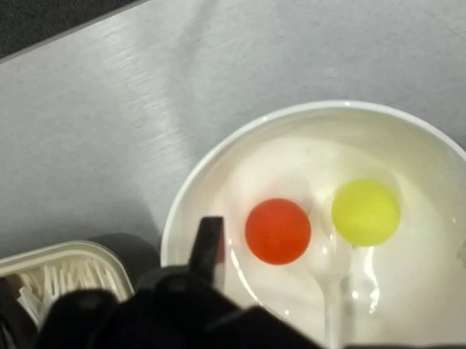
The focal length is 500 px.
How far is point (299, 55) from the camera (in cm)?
30.4
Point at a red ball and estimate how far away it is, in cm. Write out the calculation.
Pixel: (278, 231)
Edges: (245, 231), (311, 231)
Span in pixels = 311 − 245 = 66 px
Real span ≈ 3.9 cm
Distance from the camera = focal length × real span / span in pixels = 500 × 3.9 / 66 = 29.5 cm
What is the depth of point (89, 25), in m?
0.302
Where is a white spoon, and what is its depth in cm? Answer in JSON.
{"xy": [333, 306], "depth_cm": 30.8}
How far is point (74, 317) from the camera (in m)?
0.103
